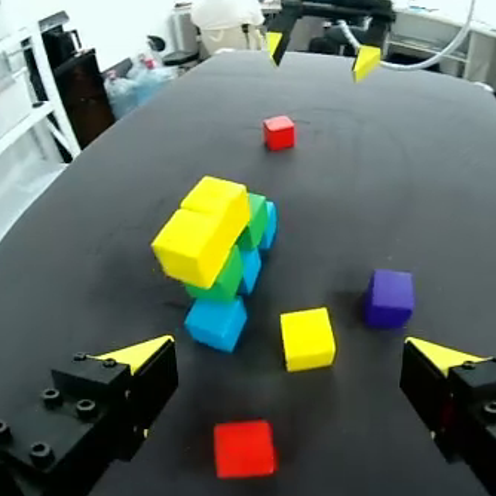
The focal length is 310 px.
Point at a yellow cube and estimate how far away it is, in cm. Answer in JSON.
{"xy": [308, 331], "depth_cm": 18.7}
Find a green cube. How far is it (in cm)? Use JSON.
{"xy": [224, 287], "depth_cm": 18.6}
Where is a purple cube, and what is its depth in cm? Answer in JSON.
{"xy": [389, 296], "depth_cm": 20.2}
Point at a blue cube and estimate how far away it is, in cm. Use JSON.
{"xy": [216, 321], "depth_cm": 19.1}
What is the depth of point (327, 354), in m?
0.180
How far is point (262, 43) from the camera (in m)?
1.930
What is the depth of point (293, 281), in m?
0.248
